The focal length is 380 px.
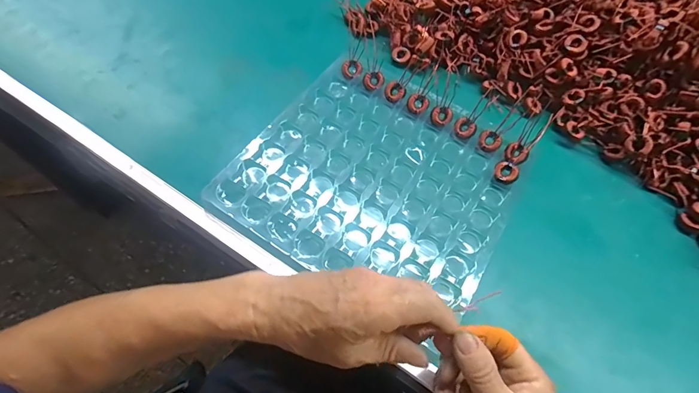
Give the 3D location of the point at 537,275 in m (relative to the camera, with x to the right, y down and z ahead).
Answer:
(0.199, 0.083, 0.402)

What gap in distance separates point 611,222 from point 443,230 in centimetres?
20.6

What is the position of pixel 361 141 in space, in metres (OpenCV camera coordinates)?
(0.014, -0.067, 0.462)

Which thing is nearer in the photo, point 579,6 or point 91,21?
point 579,6

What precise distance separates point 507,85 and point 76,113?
21.15 inches

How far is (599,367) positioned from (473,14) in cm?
45.2

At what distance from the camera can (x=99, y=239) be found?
1.154 metres

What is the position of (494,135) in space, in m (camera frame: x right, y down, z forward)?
(0.176, -0.075, 0.464)

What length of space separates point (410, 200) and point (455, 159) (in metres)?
0.081

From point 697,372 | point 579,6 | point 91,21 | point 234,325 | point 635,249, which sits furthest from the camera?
point 91,21

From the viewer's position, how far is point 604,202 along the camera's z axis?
0.456 m

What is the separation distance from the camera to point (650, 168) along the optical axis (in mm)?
458

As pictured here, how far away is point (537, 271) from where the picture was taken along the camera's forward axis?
1.327ft

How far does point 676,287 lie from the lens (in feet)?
1.321

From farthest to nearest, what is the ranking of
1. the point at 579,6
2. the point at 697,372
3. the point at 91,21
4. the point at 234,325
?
the point at 91,21, the point at 579,6, the point at 697,372, the point at 234,325

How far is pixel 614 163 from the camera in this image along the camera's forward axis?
18.95 inches

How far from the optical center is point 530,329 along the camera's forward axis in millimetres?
373

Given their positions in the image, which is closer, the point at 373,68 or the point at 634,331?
the point at 634,331

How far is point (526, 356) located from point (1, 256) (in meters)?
1.330

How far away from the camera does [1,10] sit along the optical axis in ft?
1.735

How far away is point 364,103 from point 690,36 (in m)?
0.395

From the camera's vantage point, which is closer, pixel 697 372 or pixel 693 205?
pixel 697 372

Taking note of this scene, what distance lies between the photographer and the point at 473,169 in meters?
0.449
